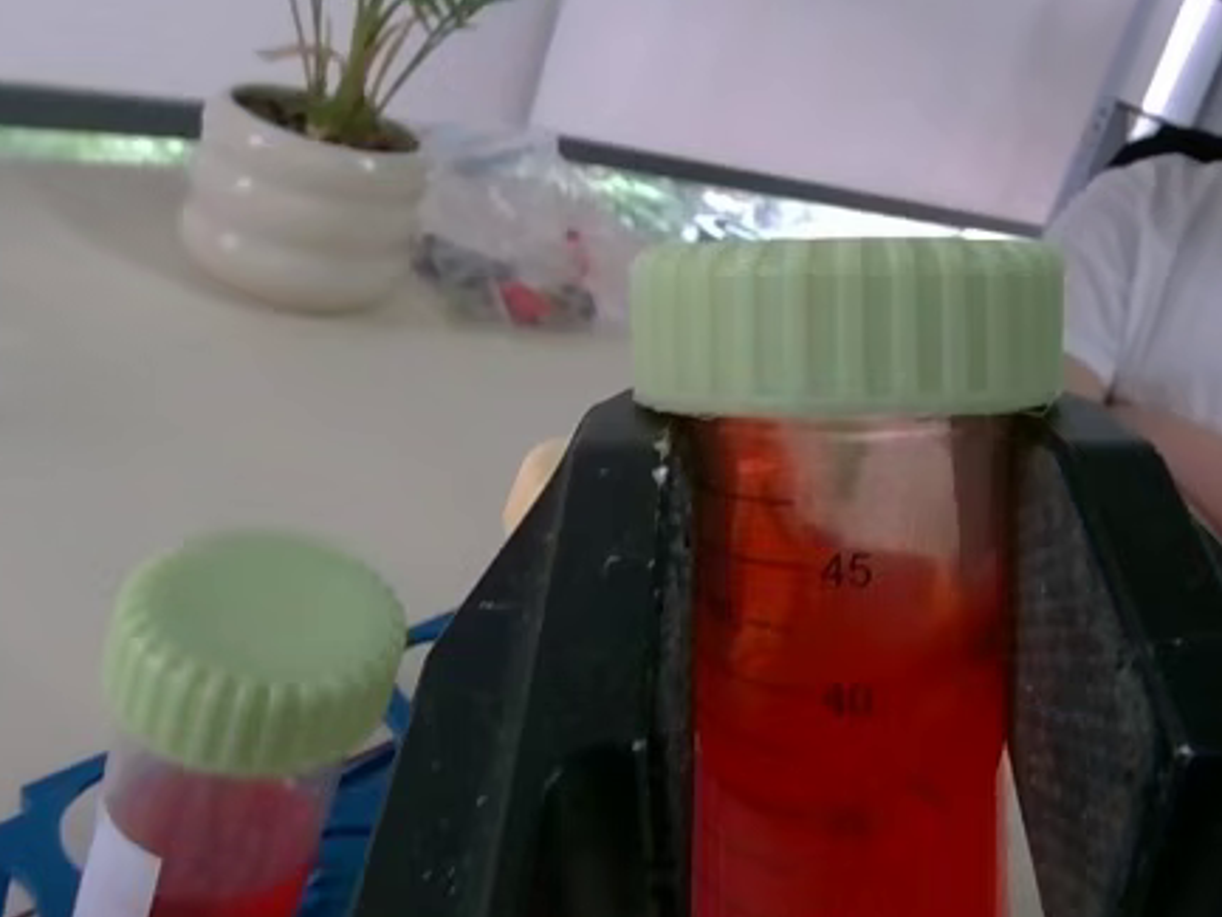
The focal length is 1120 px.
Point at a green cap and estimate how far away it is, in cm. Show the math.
Location: (258, 644)
Opposite edges: (108, 644), (396, 664)
Size in pixels = √((396 − 108)² + (664 − 644)²) = 289 px
Real size ≈ 3.3 cm
Distance = focal length × real size ÷ size in pixels = 1120 × 3.3 ÷ 289 = 12.8 cm
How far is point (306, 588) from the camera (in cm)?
14.5
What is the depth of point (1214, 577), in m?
0.068
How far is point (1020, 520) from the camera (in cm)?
8.5
